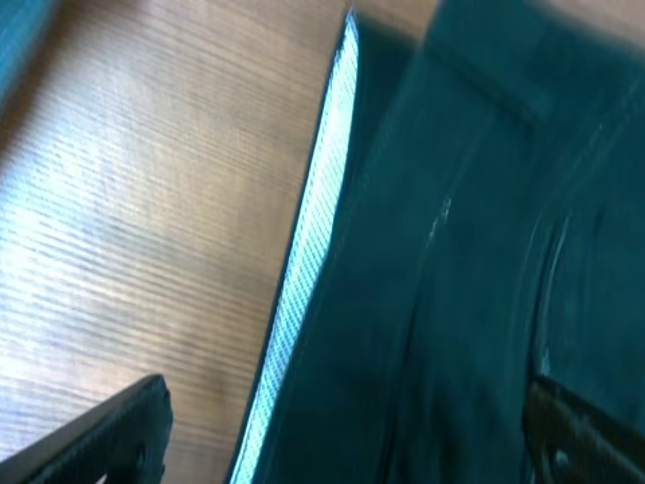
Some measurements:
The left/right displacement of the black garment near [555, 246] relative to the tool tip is 3.8 in right.
